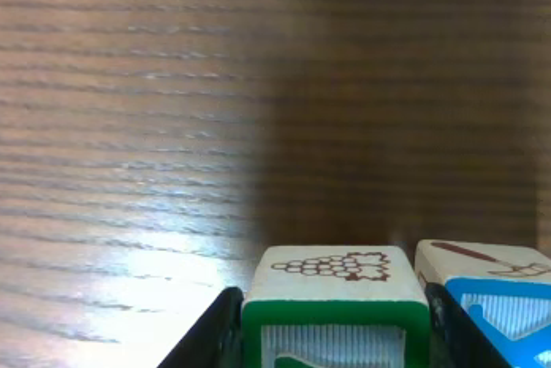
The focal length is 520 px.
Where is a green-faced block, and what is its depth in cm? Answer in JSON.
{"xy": [336, 311], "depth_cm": 7.7}
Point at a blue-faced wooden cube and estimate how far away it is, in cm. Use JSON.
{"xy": [529, 303], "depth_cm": 9.4}
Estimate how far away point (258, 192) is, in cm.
12.7
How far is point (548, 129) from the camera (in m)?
0.126
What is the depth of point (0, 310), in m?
0.129
